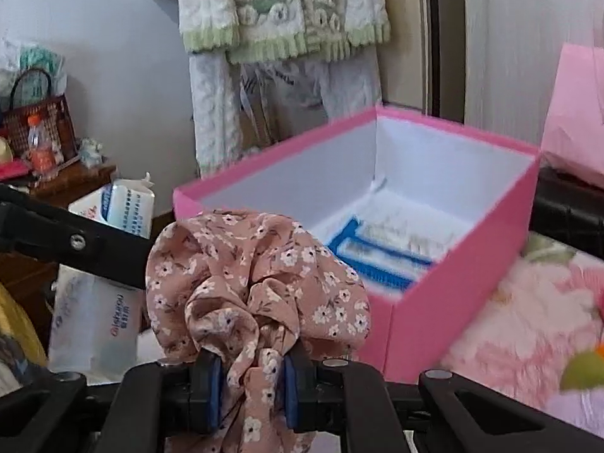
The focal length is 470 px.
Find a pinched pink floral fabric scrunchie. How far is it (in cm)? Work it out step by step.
Position in the image: (236, 285)
Edges: (161, 344), (361, 344)
Size in the image = 361 − 161 = 200 px
Actual size ≈ 5.9 cm
Depth = focal length × actual size ÷ size in the image = 470 × 5.9 ÷ 200 = 13.9 cm
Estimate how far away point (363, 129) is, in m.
0.499
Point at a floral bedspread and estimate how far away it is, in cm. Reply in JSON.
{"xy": [538, 319], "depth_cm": 34.1}
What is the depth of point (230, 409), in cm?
11.0
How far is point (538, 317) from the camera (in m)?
0.343
